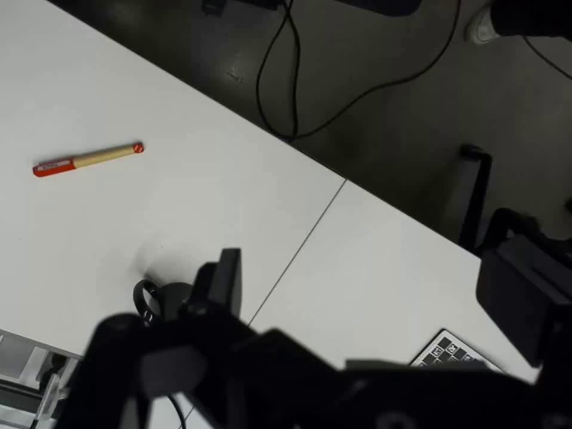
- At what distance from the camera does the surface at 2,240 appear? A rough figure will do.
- 55 centimetres or so.
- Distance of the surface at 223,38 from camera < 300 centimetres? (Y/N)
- Y.
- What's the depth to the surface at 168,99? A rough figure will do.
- Somewhere near 54 centimetres.
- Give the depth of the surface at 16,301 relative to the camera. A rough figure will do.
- I'd estimate 58 centimetres.
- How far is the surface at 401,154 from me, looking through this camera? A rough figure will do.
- It's about 171 centimetres away.
